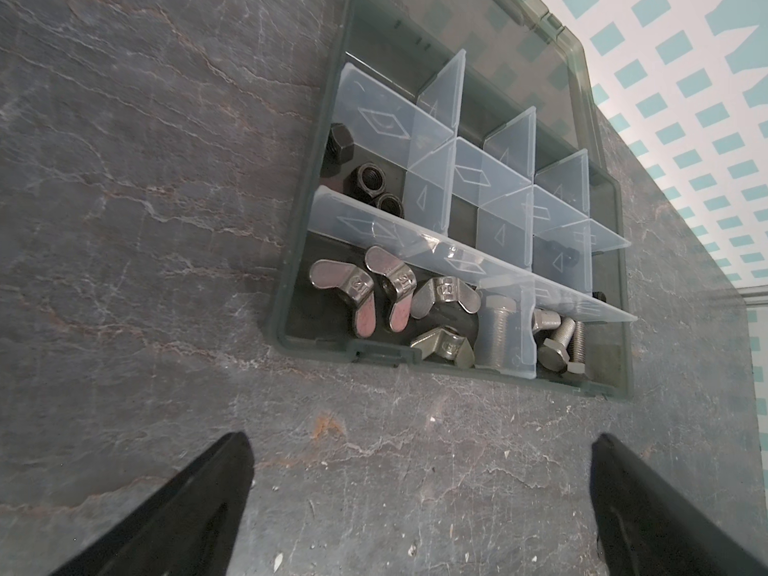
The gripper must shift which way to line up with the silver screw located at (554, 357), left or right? right
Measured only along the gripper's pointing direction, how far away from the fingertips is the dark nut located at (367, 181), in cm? 16.0 cm
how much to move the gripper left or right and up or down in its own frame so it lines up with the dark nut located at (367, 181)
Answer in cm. left 2.9 cm, then up 3.0 cm
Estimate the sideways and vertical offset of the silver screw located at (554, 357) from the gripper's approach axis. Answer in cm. right 11.8 cm, then down 10.9 cm
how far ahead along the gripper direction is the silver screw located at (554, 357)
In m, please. 0.158 m
